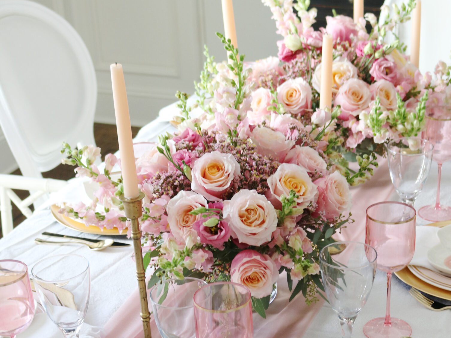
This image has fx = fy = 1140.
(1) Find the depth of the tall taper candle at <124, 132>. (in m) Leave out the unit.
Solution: 1.67
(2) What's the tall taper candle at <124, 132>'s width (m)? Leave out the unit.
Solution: 0.02
